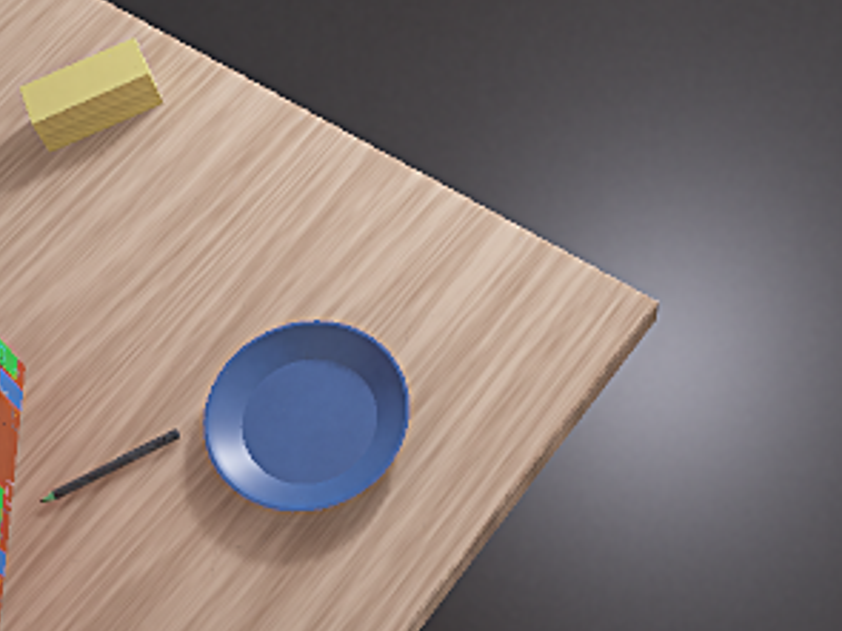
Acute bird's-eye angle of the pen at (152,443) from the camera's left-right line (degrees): 27 deg
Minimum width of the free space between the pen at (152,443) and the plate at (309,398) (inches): 0.9 inches
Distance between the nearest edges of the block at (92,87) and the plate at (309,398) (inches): 10.5 inches
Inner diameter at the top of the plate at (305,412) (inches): 5.7 inches
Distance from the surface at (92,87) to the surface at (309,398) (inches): 13.6 inches
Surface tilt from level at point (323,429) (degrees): 0 deg
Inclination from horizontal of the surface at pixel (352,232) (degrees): 0 deg
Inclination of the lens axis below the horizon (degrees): 60 deg
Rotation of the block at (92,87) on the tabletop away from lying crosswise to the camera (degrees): 24 deg
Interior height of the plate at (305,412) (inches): 0.5 inches
